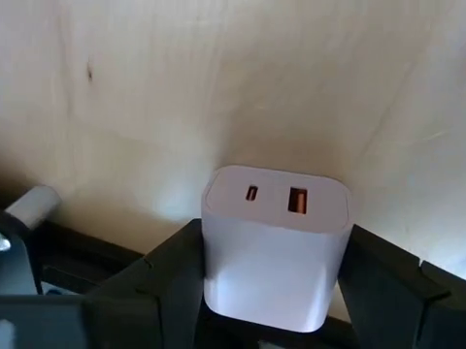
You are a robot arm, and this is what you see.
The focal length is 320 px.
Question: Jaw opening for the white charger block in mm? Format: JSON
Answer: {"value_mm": 38}

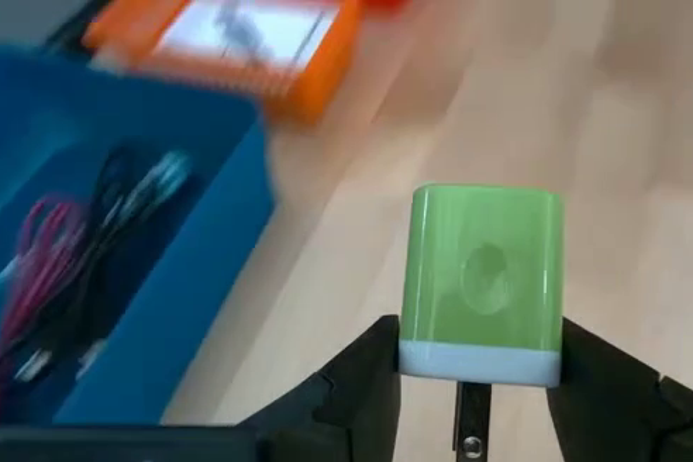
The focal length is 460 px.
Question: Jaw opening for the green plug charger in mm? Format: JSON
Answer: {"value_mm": 30}

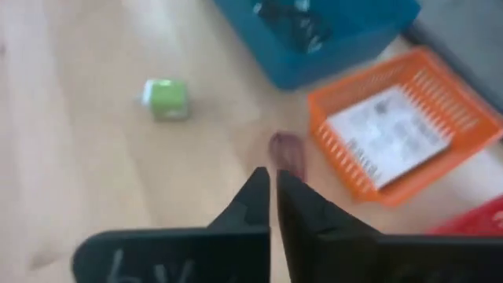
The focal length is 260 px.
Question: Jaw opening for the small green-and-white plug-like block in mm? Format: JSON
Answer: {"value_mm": 44}

